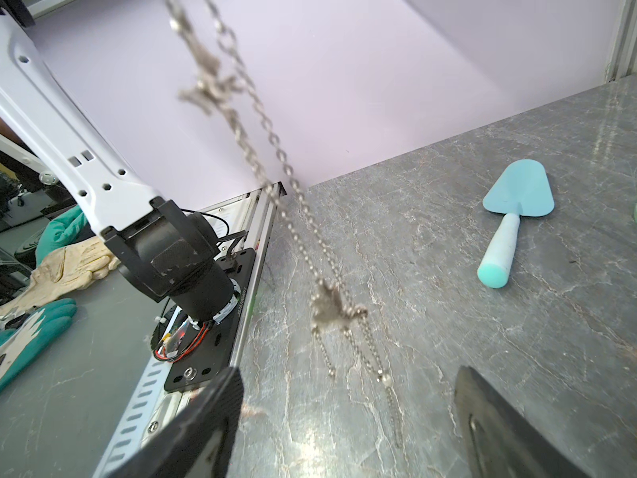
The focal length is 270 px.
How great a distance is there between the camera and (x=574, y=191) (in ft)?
0.950

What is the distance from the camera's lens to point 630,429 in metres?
0.150

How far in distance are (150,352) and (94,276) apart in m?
0.306

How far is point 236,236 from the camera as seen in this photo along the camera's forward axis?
0.478 meters

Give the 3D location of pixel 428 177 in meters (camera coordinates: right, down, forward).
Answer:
(0.182, -0.095, 0.422)

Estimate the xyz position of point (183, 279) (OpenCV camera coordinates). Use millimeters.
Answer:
(-139, 39, 297)

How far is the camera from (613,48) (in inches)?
17.29

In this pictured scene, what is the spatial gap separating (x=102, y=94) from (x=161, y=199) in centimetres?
38.4

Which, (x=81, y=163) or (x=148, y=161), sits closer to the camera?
(x=81, y=163)

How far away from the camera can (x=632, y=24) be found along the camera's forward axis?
409 millimetres

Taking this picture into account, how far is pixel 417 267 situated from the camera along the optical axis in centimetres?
30.2

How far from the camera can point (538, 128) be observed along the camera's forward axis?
403mm

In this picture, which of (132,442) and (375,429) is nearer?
(375,429)

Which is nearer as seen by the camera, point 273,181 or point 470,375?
point 470,375

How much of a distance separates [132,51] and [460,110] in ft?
1.964

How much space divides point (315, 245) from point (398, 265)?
13.9 cm

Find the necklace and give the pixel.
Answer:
[292, 186]

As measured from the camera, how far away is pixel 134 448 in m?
0.284
